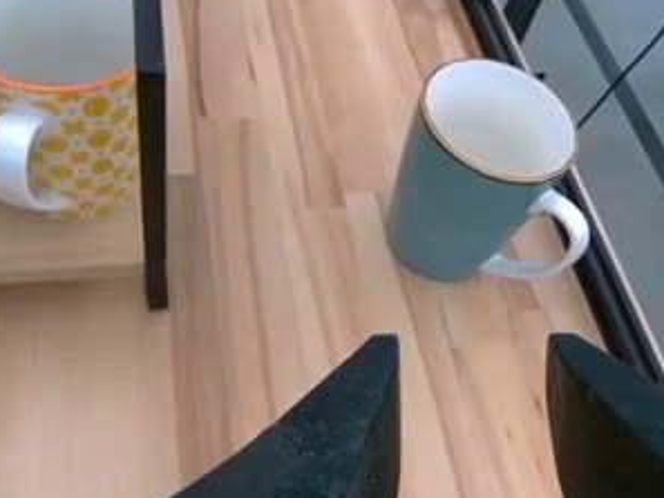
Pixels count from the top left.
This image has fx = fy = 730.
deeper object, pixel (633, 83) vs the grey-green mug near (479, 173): Pixel (633, 83)
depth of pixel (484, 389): 43.7 centimeters
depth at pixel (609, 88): 192.6 centimeters
